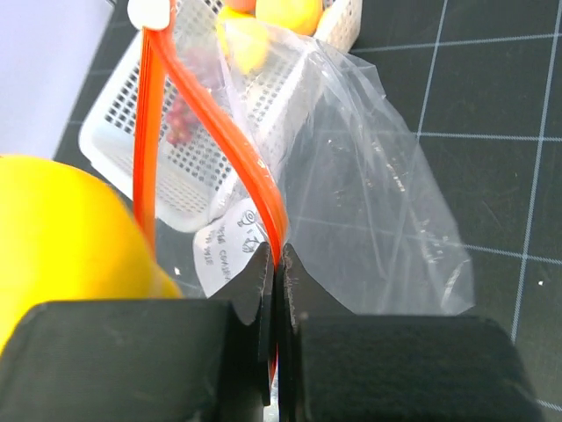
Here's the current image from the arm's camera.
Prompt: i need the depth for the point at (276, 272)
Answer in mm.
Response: 109mm.

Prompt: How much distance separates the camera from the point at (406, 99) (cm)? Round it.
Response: 37cm.

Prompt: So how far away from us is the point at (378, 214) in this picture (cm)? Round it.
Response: 34cm.

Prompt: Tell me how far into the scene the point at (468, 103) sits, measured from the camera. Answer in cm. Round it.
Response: 34cm.

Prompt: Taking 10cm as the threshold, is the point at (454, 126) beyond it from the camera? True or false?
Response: True.

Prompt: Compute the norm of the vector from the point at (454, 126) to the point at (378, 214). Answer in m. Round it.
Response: 0.12m.

